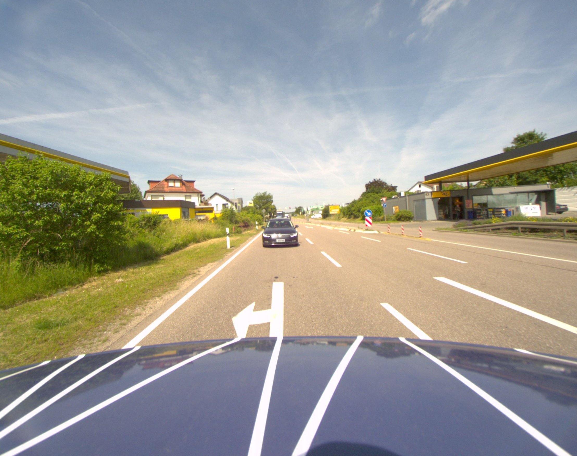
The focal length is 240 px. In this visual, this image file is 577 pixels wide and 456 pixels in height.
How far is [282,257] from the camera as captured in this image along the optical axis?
9.77 metres

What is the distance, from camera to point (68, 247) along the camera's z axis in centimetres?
620

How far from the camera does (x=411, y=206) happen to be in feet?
103

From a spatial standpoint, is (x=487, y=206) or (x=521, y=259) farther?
(x=487, y=206)

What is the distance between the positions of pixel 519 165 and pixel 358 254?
19432 millimetres

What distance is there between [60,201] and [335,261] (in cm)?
819

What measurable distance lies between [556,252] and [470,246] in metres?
2.62

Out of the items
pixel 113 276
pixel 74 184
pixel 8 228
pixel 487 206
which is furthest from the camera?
pixel 487 206

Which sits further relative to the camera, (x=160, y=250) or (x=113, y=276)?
(x=160, y=250)

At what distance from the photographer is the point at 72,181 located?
6264 mm

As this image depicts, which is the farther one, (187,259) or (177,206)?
(177,206)

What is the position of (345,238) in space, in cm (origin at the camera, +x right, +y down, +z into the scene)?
(380, 69, 1636)

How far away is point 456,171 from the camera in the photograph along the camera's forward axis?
947 inches

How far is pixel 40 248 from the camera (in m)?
6.28

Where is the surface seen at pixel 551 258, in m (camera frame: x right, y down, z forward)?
(8.63, 0.99, 8.20)

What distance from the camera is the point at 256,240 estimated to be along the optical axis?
16812 millimetres

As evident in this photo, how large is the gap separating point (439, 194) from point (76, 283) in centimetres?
3189

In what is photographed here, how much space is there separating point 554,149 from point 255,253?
2024 cm

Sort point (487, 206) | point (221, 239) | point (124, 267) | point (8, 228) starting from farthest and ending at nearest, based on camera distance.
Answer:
point (487, 206) → point (221, 239) → point (124, 267) → point (8, 228)

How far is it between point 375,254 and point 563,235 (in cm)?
895

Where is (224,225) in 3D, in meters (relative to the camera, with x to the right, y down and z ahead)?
(-6.64, -0.30, 24.05)

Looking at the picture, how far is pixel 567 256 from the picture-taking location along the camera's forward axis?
846 cm

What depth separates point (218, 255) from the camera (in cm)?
1063
